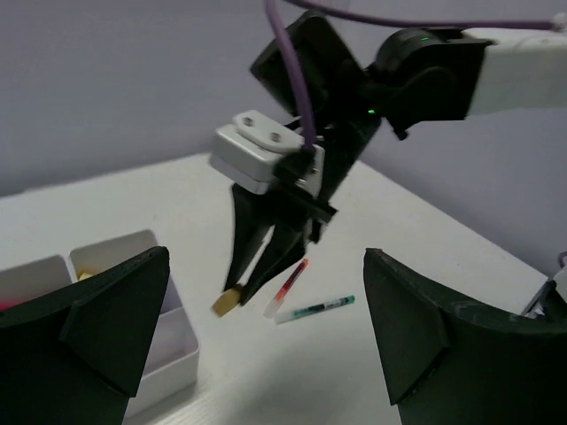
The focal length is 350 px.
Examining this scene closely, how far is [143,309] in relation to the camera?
122 millimetres

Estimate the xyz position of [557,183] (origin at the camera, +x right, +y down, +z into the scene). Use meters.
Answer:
(0.562, -0.064, 0.688)

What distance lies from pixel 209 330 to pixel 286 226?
29.0cm

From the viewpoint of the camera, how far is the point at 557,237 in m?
0.71

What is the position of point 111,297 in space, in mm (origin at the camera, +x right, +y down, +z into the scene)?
(-48, 24, 99)

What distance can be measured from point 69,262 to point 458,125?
0.82 meters

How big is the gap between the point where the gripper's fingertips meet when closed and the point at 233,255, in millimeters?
158

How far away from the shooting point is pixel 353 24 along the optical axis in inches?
36.72

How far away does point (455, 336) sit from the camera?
0.07 metres

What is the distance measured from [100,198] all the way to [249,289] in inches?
18.90

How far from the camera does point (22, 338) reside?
6.6 centimetres

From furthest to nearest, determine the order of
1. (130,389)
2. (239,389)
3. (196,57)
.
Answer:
1. (196,57)
2. (239,389)
3. (130,389)

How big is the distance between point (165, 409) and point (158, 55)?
623mm

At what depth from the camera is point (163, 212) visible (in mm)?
660

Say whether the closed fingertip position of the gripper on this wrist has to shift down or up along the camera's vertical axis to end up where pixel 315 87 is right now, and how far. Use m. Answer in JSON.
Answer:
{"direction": "up", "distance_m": 0.118}

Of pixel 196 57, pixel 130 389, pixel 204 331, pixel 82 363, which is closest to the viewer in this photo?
pixel 82 363

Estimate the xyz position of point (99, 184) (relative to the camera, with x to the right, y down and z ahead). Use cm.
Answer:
(-35.6, -6.3, 69.5)

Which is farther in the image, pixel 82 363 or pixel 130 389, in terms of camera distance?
pixel 130 389

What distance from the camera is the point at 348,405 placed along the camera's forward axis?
432 millimetres

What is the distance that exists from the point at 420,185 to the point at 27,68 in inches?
34.46

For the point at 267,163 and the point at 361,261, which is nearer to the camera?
the point at 267,163

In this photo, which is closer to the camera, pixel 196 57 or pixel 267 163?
pixel 267 163

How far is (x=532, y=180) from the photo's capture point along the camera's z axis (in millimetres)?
719

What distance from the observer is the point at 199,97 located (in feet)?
2.62

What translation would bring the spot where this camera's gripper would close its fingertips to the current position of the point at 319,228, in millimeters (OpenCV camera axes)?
(42, -5, 154)

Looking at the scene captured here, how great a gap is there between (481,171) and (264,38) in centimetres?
59.0

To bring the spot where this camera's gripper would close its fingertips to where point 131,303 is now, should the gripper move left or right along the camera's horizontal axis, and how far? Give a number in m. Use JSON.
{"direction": "left", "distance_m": 0.042}
